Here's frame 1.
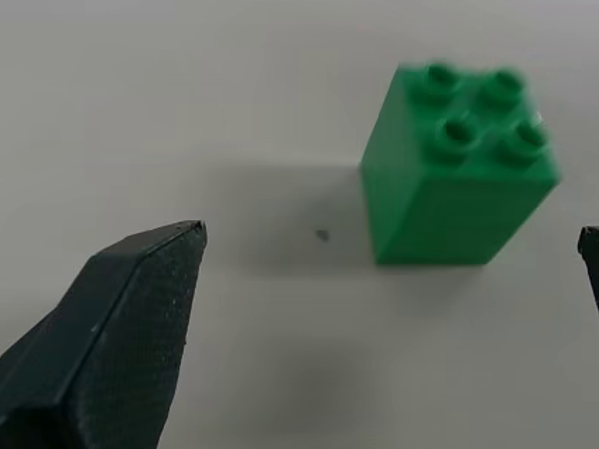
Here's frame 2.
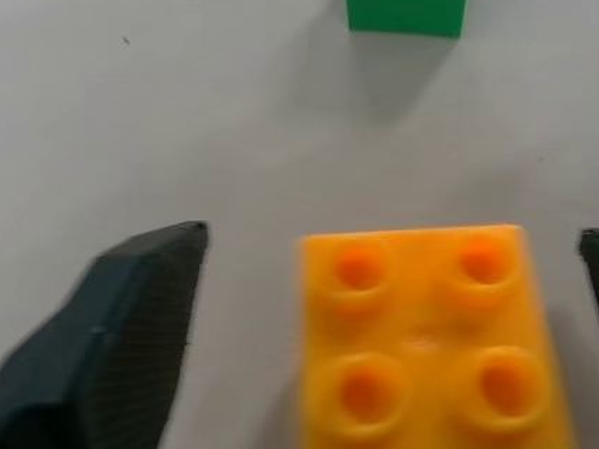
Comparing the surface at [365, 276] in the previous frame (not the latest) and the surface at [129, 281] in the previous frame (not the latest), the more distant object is the surface at [365, 276] in the previous frame (not the latest).
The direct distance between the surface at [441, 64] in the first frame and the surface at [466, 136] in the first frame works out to two centimetres.
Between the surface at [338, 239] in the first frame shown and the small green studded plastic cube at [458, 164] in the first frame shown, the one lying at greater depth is the surface at [338, 239] in the first frame shown.
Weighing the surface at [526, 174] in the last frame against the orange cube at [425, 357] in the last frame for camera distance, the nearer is the orange cube at [425, 357] in the last frame.
